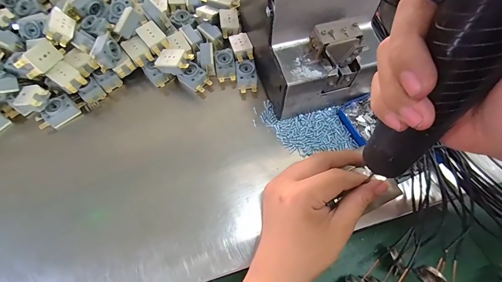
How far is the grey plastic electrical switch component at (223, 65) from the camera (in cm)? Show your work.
Edge pixels: (227, 48), (231, 80)
Actual size ≈ 4.5 cm
Size in the image = √((231 - 227)² + (80 - 48)²) = 32 px
Focal length ≈ 270 px
Depth = focal length × actual size / size in the image = 270 × 4.5 / 32 = 38.0 cm
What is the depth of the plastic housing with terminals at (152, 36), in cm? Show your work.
Edge pixels: (145, 23), (167, 48)
Actual size ≈ 4.4 cm
Size in the image = √((167 - 145)² + (48 - 23)²) = 33 px
Depth = focal length × actual size / size in the image = 270 × 4.4 / 33 = 36.0 cm
